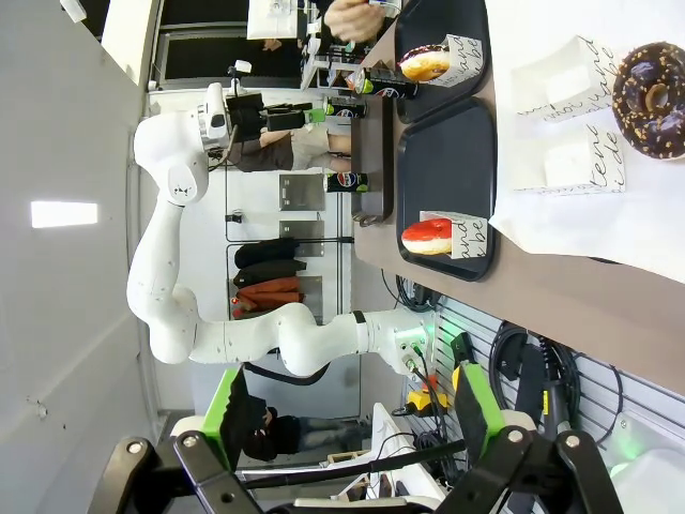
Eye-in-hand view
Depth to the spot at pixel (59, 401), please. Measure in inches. 80.7 in
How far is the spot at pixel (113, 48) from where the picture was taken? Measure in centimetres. 302.5 cm
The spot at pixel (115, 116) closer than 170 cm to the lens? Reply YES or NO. NO
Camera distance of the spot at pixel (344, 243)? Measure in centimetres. 431.3 cm
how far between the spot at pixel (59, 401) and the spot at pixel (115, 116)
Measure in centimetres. 245.4 cm
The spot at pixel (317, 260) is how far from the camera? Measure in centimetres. 428.8 cm
